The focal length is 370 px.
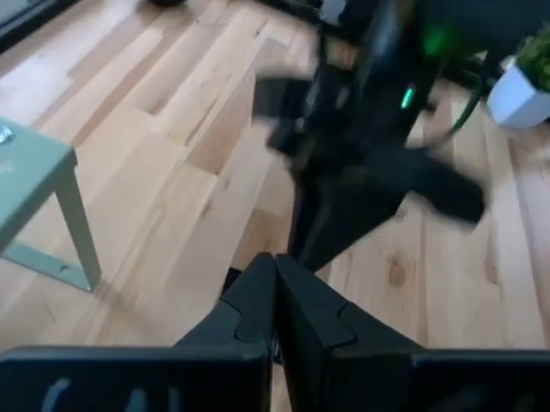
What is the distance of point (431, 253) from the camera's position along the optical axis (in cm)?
39.9

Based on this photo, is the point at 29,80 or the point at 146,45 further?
the point at 146,45

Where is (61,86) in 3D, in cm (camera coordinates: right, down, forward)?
(-23.1, -13.0, 38.2)

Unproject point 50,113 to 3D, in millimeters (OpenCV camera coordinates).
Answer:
(-227, -94, 357)

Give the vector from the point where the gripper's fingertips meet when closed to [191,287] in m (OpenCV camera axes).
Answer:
(-0.069, 0.047, 0.189)

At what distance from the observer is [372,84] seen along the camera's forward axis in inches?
9.21

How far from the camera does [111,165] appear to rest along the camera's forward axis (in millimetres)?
344

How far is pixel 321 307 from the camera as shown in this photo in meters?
0.07

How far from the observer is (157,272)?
0.30 metres

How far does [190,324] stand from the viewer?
281 mm

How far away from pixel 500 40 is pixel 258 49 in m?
0.40

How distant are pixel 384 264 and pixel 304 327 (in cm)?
31.8

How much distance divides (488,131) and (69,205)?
588mm

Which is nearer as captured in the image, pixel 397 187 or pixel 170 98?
pixel 397 187

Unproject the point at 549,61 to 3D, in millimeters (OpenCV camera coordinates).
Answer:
(357, -190, 515)

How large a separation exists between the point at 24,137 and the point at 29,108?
9.64 inches

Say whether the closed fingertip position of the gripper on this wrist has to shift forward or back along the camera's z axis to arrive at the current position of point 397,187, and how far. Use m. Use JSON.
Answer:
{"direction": "forward", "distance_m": 0.082}

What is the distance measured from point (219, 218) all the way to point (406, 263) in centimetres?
19.1

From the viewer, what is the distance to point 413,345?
63 mm

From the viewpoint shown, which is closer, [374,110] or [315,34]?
[374,110]

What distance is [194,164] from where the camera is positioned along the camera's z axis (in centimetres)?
37.4

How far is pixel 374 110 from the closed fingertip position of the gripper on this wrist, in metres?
0.16

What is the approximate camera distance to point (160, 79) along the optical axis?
43.5 centimetres

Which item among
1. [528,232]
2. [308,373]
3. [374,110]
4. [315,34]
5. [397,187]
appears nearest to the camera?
[308,373]

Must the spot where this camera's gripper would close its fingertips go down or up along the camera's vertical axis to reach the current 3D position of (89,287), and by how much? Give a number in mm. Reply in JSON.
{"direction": "down", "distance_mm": 43}

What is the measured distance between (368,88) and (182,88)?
0.888 feet

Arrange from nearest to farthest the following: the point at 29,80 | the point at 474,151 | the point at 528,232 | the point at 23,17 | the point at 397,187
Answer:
the point at 397,187, the point at 29,80, the point at 23,17, the point at 528,232, the point at 474,151
